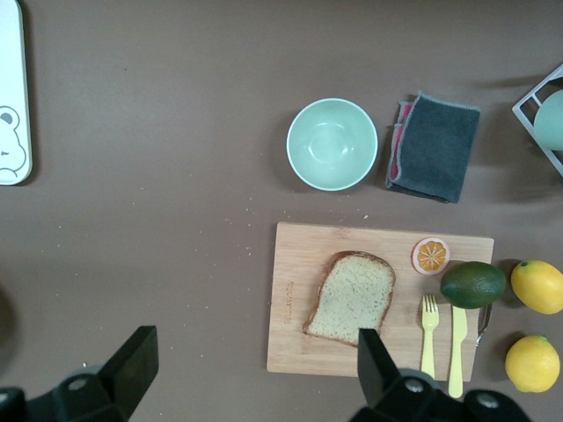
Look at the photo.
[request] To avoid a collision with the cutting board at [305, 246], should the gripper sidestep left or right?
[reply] Left
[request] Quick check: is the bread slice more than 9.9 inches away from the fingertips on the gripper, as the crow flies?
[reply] Yes
